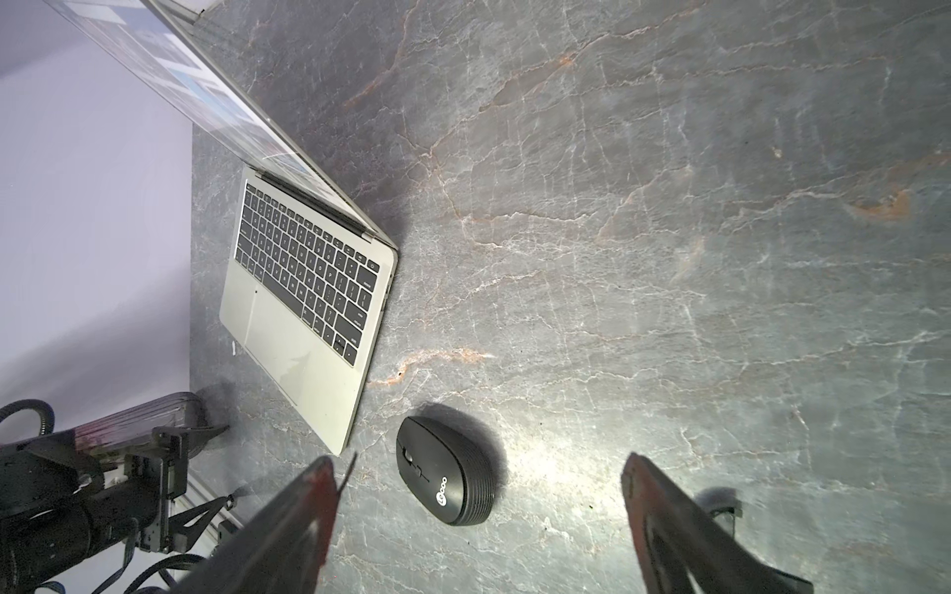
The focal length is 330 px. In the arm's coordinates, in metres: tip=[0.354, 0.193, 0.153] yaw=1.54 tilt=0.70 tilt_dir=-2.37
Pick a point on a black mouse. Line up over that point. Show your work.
Black mouse: pixel (444, 467)
Spot straight below the gripper: (593, 374)
Offset right in the picture ≈ -0.101 m
Offset up in the picture ≈ -0.071 m
Picture right, in the arm's axes = (cos(yaw), sin(yaw)) = (cos(1.54), sin(1.54)) = (0.031, 1.000)
Picture up, in the arm's axes = (-sin(yaw), cos(yaw)) = (-1.000, 0.031)
Move = offset right · picture right + offset up · picture up = -0.101 · (0.031, 1.000) + (-0.071) · (-1.000, 0.031) = (0.068, -0.103) m
New position = tip + move = (0.354, 0.193) + (0.068, -0.103) = (0.422, 0.090) m
Length of the move = √(0.068² + (-0.103)²) = 0.123 m
Lined up to begin with (within 0.02 m)? 0.123 ≥ 0.02, so no
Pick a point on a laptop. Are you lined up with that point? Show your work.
Laptop: pixel (312, 263)
Spot straight below the gripper: (593, 374)
Offset right in the picture ≈ -0.300 m
Offset up in the picture ≈ 0.077 m
Picture right, in the arm's axes = (cos(yaw), sin(yaw)) = (cos(1.54), sin(1.54)) = (0.031, 1.000)
Picture up, in the arm's axes = (-sin(yaw), cos(yaw)) = (-1.000, 0.031)
Move = offset right · picture right + offset up · picture up = -0.300 · (0.031, 1.000) + 0.077 · (-1.000, 0.031) = (-0.086, -0.298) m
New position = tip + move = (0.354, 0.193) + (-0.086, -0.298) = (0.268, -0.105) m
Length of the move = √((-0.086)² + (-0.298)²) = 0.310 m
Lined up (within 0.02 m)? 0.310 ≥ 0.02, so no
